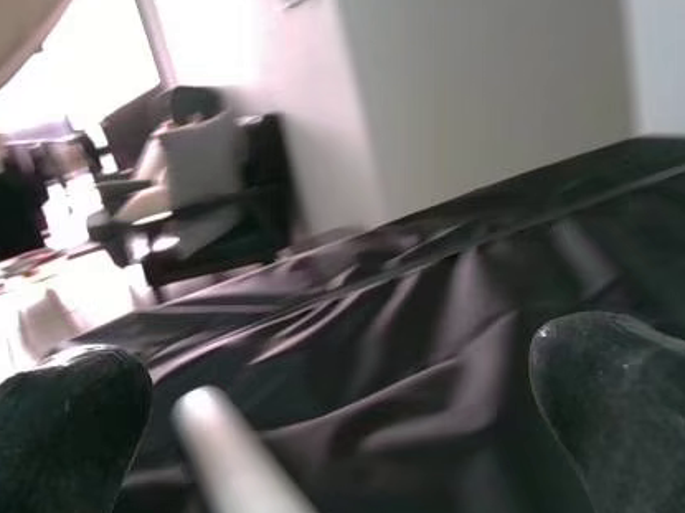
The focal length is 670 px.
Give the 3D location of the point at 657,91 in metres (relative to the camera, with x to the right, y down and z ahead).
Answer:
(0.360, -0.189, 0.812)

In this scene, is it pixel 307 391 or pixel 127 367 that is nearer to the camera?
pixel 127 367

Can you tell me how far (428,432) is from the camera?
311 millimetres

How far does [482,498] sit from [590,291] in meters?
0.227

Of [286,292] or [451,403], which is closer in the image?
[451,403]

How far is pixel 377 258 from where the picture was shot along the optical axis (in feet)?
1.921

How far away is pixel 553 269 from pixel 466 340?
12.8 centimetres

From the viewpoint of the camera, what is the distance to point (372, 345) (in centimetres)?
42.3

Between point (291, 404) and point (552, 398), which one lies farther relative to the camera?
point (291, 404)

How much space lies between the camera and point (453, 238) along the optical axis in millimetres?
596

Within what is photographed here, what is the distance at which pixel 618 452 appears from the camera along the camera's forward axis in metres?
0.080

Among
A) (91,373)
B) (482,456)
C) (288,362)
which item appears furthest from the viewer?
(288,362)

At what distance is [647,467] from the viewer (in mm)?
75

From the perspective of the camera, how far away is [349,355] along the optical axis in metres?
0.412

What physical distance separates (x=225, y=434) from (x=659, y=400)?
27.4cm

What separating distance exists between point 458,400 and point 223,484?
0.124 meters

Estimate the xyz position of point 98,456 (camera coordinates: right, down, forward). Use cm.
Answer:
(-3.0, 2.5, 7.9)

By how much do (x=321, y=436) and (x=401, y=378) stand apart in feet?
0.217

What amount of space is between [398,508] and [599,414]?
0.638 ft

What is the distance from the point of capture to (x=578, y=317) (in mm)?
98

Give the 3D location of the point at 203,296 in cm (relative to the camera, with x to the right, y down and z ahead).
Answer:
(-12.2, 3.4, 57.5)

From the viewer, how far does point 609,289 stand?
1.460 feet

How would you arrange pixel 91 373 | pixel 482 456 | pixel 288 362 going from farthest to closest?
1. pixel 288 362
2. pixel 482 456
3. pixel 91 373
